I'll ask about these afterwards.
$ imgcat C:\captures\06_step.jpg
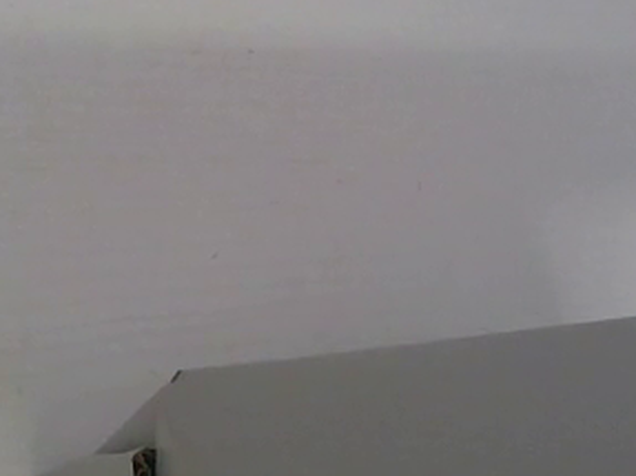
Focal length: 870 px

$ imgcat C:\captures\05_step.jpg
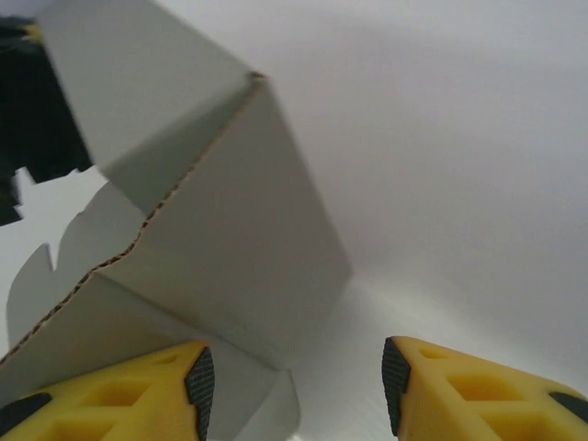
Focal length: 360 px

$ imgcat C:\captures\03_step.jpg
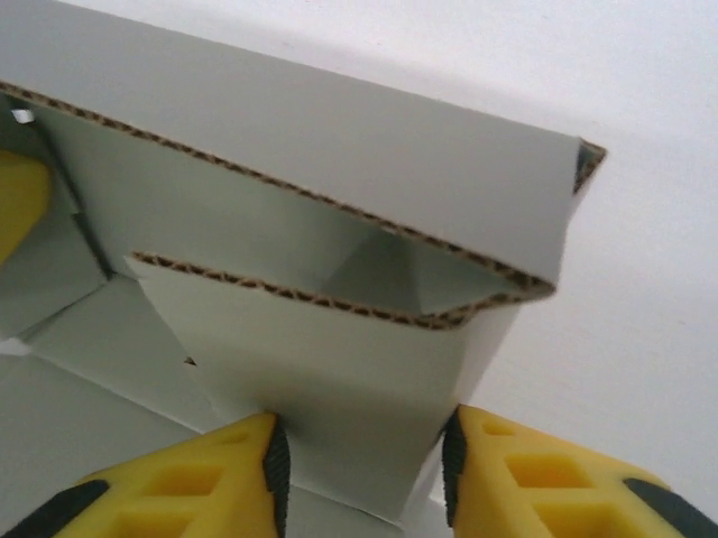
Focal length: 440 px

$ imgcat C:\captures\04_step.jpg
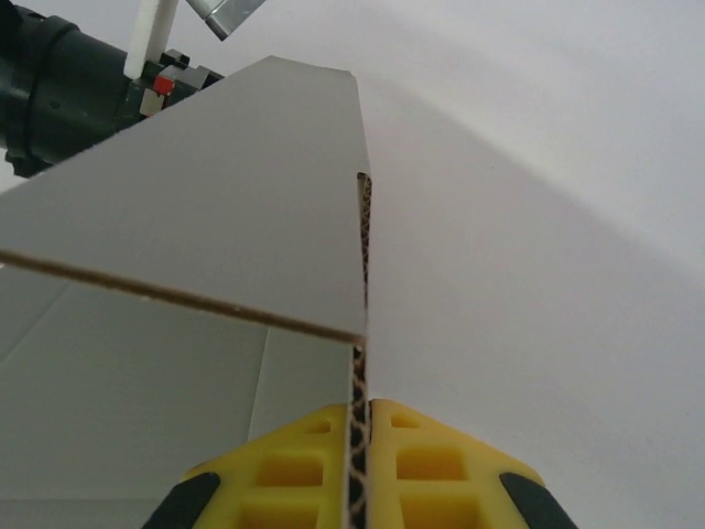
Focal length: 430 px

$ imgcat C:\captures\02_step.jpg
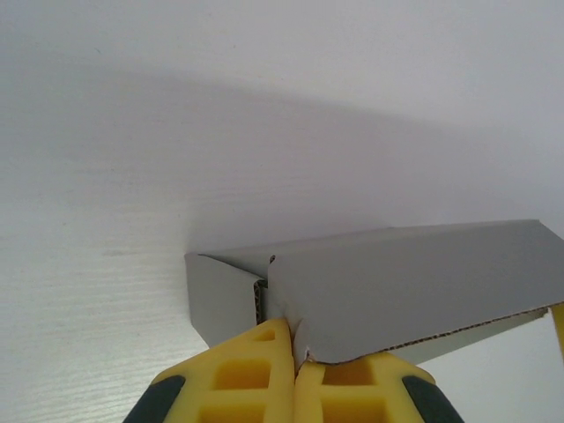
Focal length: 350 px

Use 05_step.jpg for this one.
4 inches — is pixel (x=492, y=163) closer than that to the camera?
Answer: Nope
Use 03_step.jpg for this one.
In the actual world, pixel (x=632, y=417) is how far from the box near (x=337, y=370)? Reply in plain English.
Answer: Pixel (x=632, y=417) and the box near (x=337, y=370) sit about 4.6 inches from each other.
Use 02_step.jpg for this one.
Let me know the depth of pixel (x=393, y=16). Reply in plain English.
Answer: From where the picture was taken, pixel (x=393, y=16) is about 9.9 inches away.
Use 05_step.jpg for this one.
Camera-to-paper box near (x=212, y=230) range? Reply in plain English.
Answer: The paper box near (x=212, y=230) appears at a camera distance of 3.4 inches.
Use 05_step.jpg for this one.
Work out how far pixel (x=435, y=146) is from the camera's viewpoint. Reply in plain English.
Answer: Relative to the camera, pixel (x=435, y=146) sits at a depth of 8.2 inches.
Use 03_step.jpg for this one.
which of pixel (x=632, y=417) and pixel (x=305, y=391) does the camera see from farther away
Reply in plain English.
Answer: Of pixel (x=632, y=417) and pixel (x=305, y=391), the one sitting further away is pixel (x=632, y=417).
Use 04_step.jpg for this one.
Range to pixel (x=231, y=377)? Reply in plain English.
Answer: Relative to the camera, pixel (x=231, y=377) sits at a depth of 9.0 inches.
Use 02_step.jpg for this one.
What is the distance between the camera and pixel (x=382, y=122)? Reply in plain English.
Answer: Pixel (x=382, y=122) appears at a camera distance of 9.7 inches.
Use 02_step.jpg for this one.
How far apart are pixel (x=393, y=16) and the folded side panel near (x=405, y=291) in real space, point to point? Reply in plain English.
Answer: Straight-line distance, pixel (x=393, y=16) to the folded side panel near (x=405, y=291): 9.2 inches.
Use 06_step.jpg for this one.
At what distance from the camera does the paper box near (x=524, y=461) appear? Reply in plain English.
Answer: The distance between the lens and the paper box near (x=524, y=461) is 3.9 inches.
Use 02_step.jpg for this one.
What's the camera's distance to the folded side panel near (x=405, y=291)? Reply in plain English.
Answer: The folded side panel near (x=405, y=291) has a depth from the camera of 3.6 inches.
